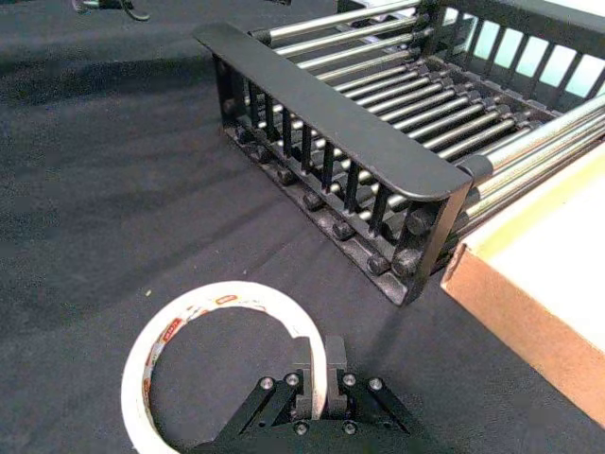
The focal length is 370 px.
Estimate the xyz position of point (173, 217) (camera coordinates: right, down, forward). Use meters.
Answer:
(-0.089, -0.011, 0.253)

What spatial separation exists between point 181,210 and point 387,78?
255mm

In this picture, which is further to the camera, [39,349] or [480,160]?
[39,349]

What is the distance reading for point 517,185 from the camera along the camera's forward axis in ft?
0.684

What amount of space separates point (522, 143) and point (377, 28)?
0.216m

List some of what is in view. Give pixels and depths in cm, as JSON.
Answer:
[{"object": "black box", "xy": [332, 123], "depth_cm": 17.2}]

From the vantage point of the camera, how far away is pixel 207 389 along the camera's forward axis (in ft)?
0.572

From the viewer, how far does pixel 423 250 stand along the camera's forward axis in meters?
0.168

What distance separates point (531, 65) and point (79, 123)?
0.472 metres

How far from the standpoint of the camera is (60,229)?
243mm

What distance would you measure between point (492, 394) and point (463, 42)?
40.1 centimetres

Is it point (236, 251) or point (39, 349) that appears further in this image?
point (236, 251)

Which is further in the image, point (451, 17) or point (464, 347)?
point (451, 17)

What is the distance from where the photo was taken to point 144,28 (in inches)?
19.78

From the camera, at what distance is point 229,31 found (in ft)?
0.829

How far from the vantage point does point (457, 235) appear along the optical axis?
0.197m

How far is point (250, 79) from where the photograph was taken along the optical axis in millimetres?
207

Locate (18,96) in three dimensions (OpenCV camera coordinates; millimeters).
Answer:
(-285, -136, 368)
